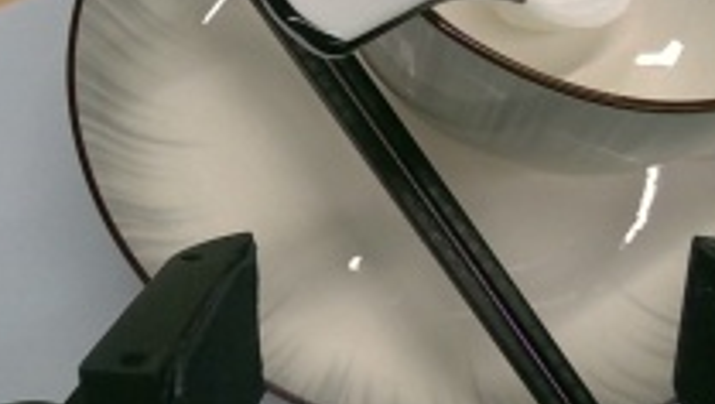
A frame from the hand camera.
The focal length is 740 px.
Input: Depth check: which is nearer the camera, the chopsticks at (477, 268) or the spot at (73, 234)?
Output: That's the chopsticks at (477, 268).
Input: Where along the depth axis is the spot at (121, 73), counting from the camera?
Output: Maybe 180 millimeters.
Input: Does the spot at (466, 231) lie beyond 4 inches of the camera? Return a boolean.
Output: True
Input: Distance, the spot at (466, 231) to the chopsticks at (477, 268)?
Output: Around 8 millimeters, point to point.
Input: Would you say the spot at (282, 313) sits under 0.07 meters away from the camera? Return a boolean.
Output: False
